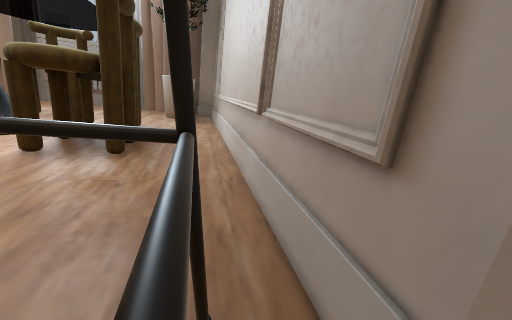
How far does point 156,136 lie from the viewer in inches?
8.11

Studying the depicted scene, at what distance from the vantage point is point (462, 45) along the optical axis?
0.690ft

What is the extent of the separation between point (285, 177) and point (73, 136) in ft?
1.563

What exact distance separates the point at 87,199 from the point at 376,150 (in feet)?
2.597

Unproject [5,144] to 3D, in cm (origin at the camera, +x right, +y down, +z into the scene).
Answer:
(-120.9, -7.5, 108.2)

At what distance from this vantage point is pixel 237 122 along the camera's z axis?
1314 millimetres

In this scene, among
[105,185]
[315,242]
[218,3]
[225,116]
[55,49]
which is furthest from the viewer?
[218,3]

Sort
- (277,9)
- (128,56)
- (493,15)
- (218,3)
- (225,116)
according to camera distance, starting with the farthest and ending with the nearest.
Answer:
(218,3)
(225,116)
(128,56)
(277,9)
(493,15)

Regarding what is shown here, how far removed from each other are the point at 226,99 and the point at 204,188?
3.403 ft

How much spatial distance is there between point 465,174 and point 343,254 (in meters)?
0.200

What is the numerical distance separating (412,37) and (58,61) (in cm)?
122.4

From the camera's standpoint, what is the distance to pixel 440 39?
230 mm

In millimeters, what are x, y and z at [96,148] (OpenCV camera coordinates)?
(-845, -61, 1188)

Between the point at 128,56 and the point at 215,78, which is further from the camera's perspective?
the point at 215,78

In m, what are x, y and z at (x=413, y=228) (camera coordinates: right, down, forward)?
(0.175, 0.076, 0.250)

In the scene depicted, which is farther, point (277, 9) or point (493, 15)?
point (277, 9)

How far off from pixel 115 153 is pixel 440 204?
1269 millimetres

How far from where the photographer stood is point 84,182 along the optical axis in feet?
2.603

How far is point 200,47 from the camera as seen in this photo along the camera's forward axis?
314.7 cm

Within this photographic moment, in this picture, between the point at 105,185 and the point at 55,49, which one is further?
the point at 55,49

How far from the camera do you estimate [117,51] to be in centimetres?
101.2

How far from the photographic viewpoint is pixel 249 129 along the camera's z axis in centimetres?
101.8

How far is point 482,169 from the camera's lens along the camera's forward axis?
0.630 ft
